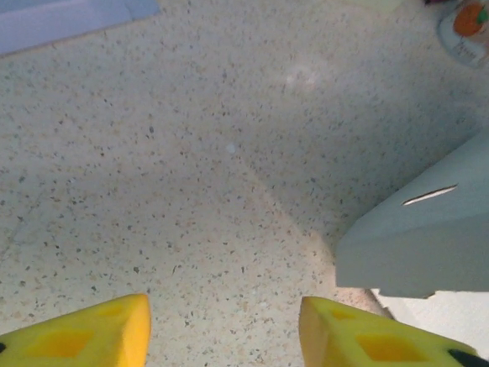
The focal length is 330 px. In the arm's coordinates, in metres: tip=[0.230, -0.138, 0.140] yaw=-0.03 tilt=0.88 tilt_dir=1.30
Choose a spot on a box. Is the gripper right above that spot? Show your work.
Box: at (430, 236)
Going straight down, the gripper lands at: (170, 318)
Gap right in the picture ≈ 0.106 m
Gap up in the picture ≈ 0.036 m
Picture right, in the arm's axes = (cos(yaw), sin(yaw)) = (cos(-0.03), sin(-0.03)) = (1.000, -0.030)
Picture up, in the arm's axes = (-sin(yaw), cos(yaw)) = (0.030, 1.000)
Move = gap right * picture right + gap up * picture up = 0.106 * (1.000, -0.030) + 0.036 * (0.030, 1.000) = (0.107, 0.033) m
Target = tip + move = (0.230, -0.138) + (0.107, 0.033) = (0.337, -0.105) m
Length of the move = sqrt(0.107^2 + 0.033^2) = 0.112 m
Lined up (within 0.02 m)? 0.112 >= 0.02, so no
